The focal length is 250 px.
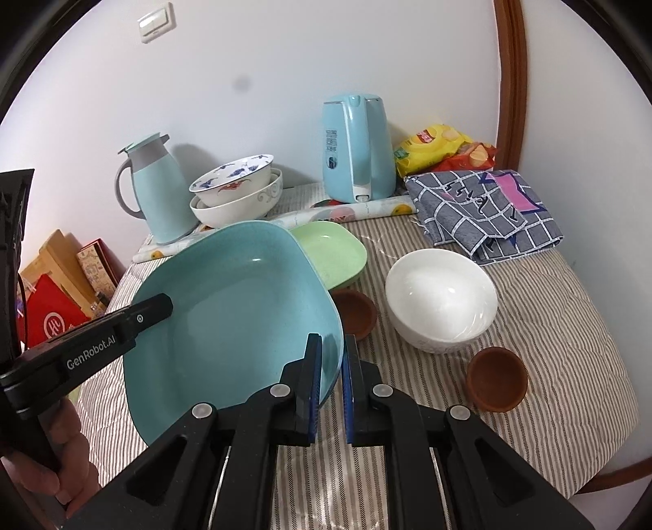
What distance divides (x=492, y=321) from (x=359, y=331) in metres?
0.138

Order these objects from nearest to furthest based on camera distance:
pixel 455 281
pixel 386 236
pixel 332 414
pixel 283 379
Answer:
pixel 283 379, pixel 332 414, pixel 455 281, pixel 386 236

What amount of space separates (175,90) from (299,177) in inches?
15.06

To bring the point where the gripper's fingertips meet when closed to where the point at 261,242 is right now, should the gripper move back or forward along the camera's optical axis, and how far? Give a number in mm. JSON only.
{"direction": "forward", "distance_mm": 42}

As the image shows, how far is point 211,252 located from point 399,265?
188 millimetres

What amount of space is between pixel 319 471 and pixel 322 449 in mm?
23

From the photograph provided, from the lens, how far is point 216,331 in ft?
0.515

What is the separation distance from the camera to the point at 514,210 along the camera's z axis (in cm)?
33.9

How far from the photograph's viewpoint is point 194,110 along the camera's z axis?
0.405 metres

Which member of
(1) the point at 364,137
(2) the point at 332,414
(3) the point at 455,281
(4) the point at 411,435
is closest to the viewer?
(4) the point at 411,435

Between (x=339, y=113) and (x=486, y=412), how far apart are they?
46.0 centimetres

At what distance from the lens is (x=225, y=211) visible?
38.7 cm

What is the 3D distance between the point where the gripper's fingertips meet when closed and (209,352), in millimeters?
85

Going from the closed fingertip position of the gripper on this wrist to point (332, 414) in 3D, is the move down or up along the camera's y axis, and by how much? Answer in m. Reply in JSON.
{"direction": "down", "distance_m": 0.097}

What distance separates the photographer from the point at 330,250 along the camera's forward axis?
0.379 m

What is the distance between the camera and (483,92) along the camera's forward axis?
0.409 metres

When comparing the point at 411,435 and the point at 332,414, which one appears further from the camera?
the point at 332,414

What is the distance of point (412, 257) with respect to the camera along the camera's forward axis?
0.273 meters

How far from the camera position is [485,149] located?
0.380 meters

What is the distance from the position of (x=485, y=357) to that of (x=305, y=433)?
0.725ft

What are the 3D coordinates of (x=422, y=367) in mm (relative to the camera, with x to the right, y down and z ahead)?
(96, 94, 239)

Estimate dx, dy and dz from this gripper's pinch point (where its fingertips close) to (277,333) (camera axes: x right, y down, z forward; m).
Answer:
(-0.033, -0.003, 0.018)

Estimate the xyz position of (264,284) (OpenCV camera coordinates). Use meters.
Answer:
(-0.045, 0.005, 0.167)

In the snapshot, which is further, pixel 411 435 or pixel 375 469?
pixel 375 469

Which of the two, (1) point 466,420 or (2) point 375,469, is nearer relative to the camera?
(1) point 466,420

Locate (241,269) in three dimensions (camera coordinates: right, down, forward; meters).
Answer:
(-0.066, -0.006, 0.176)

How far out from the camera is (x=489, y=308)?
21.7 centimetres
